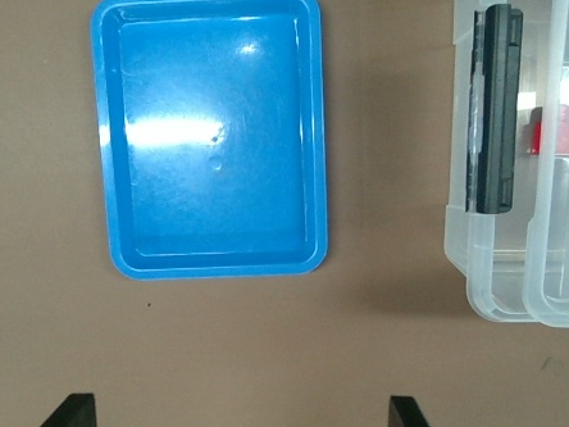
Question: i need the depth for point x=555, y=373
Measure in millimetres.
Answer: 646 millimetres or so.

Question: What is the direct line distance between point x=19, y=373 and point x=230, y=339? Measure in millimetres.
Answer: That's roughly 288 millimetres.

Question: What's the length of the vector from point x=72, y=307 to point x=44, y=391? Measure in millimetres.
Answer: Around 127 millimetres.

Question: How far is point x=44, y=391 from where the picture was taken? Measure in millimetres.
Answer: Depth: 647 millimetres.

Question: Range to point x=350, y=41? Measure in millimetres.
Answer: Point x=350, y=41 sits about 602 millimetres away.

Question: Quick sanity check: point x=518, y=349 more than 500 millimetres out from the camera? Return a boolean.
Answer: true

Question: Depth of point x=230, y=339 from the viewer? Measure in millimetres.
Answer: It's 640 millimetres away.

